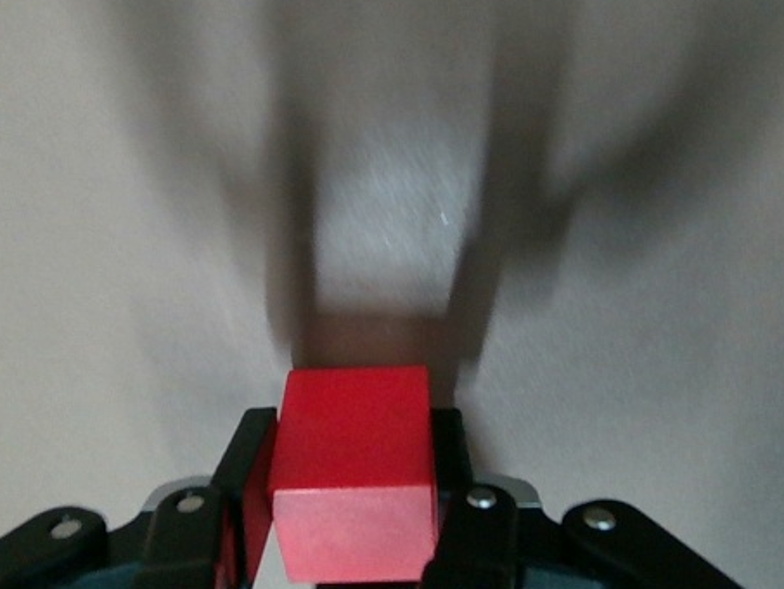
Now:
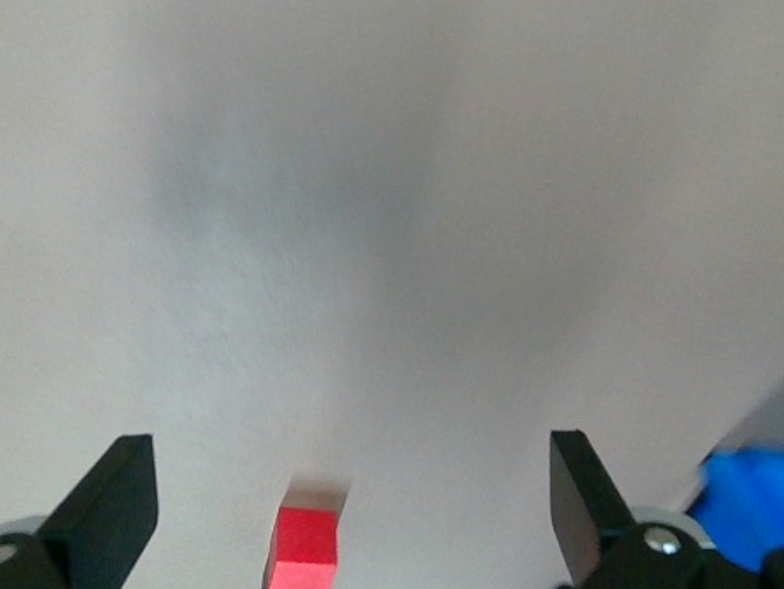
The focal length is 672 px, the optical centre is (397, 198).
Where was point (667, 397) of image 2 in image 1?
out of view
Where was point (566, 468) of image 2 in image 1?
on the gripper
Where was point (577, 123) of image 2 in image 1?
out of view
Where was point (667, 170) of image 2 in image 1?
out of view
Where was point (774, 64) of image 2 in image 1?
out of view
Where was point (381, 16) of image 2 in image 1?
out of view
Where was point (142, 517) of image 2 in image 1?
on the gripper
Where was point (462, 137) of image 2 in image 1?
out of view
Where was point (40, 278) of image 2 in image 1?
out of view
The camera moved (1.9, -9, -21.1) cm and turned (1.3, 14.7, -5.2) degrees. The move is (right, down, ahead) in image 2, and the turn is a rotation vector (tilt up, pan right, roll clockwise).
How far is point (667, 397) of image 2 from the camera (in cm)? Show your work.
Match in image 1: out of view, so can't triangulate
Depth by eye ≈ 39.1 cm
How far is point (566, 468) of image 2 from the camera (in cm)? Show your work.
Match in image 1: it moves with the camera, so can't triangulate
Depth by eye ≈ 13.1 cm
